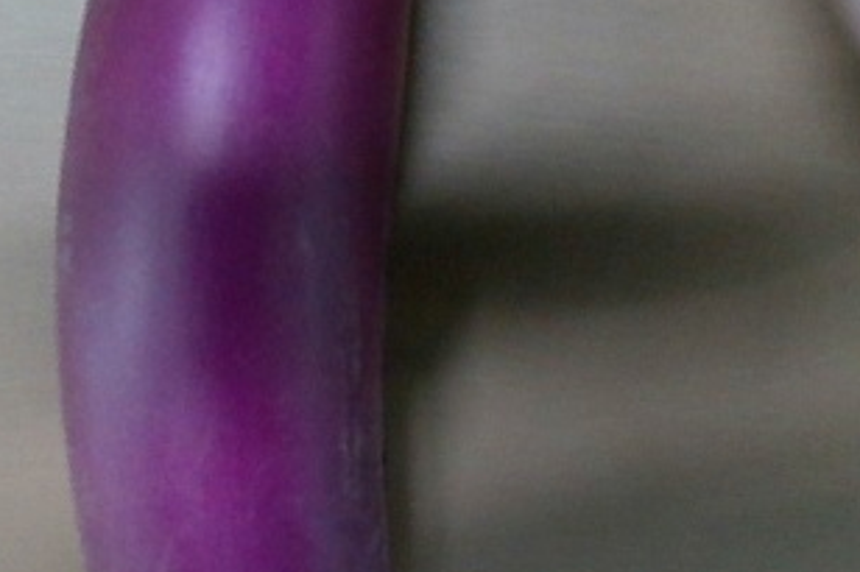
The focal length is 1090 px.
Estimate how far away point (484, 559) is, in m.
0.170
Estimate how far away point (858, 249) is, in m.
0.153
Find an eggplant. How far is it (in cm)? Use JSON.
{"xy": [244, 46], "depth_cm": 10.7}
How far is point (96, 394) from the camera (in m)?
0.118
